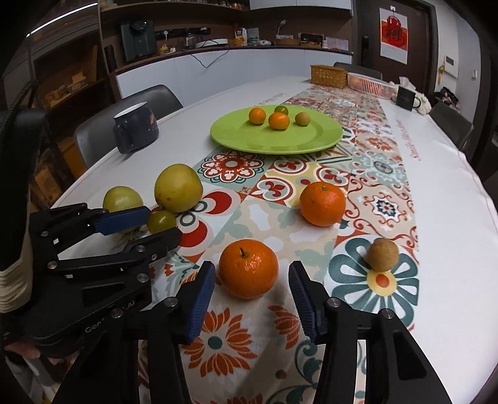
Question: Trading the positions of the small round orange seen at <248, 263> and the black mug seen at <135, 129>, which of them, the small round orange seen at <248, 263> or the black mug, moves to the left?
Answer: the small round orange

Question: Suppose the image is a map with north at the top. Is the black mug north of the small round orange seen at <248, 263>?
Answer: yes

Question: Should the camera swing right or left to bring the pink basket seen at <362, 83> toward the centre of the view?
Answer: right

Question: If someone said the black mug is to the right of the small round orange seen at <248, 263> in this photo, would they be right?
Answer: no

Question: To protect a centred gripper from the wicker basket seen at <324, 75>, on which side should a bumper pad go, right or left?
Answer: right

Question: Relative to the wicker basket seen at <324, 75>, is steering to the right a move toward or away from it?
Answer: toward

